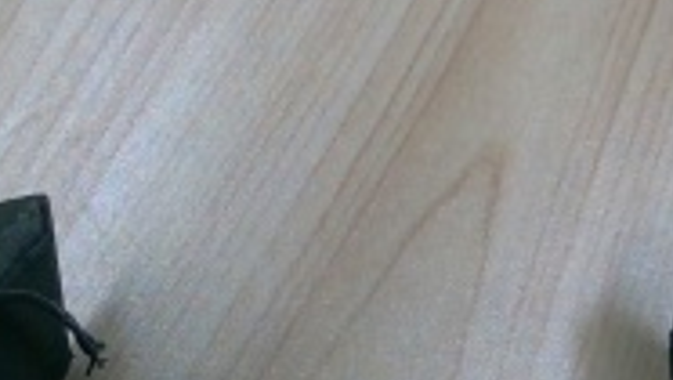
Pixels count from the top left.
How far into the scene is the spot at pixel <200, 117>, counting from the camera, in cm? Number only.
11.7
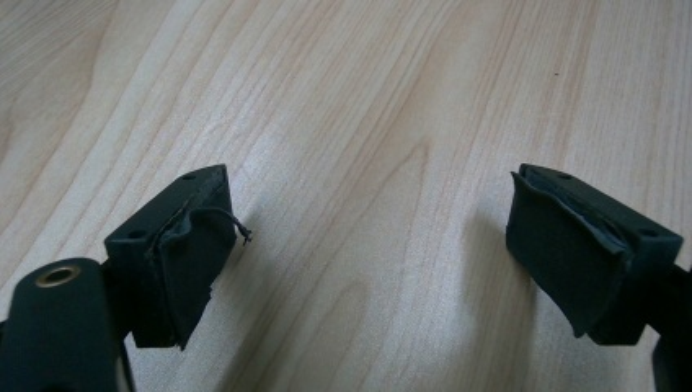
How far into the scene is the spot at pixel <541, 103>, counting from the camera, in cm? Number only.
12.1
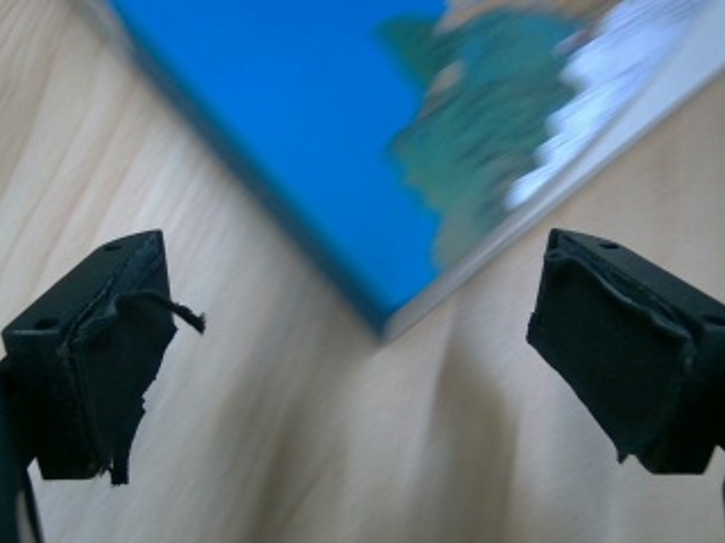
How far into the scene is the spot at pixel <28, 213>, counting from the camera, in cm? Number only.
13.4
